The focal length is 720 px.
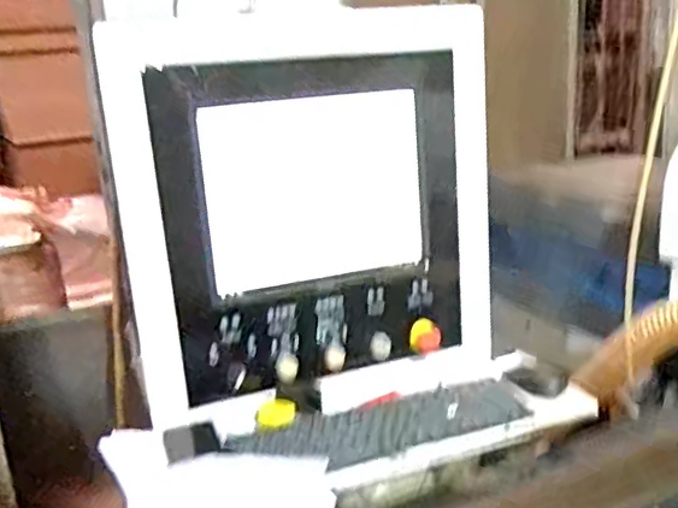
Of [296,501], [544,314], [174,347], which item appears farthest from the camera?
[544,314]

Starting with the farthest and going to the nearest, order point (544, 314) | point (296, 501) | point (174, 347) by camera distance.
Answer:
1. point (544, 314)
2. point (174, 347)
3. point (296, 501)

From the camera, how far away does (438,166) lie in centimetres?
114.7

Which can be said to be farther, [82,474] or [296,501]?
[82,474]

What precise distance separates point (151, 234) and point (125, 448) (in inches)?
11.87

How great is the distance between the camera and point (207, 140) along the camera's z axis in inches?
39.67

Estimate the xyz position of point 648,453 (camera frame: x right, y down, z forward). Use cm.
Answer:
(49.5, 31.9, 113.1)

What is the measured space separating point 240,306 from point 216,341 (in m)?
0.063

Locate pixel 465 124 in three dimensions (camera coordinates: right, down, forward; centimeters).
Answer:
(20.1, -20.6, 114.4)

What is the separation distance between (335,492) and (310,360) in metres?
0.267

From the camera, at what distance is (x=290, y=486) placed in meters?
0.867

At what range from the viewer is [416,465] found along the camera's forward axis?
944 mm

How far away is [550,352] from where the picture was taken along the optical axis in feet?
6.330

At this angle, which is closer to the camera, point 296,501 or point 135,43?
point 296,501

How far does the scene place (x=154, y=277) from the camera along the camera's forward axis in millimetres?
1033

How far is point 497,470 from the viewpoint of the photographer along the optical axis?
1.004 metres

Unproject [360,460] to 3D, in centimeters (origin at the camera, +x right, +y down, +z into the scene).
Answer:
(2.8, 27.0, 92.7)

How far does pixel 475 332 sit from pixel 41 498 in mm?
1878

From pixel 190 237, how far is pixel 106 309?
1950mm

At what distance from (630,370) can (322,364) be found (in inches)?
24.16

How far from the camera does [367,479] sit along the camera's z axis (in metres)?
0.917

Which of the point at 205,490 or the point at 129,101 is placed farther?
the point at 129,101

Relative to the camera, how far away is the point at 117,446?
99.4cm
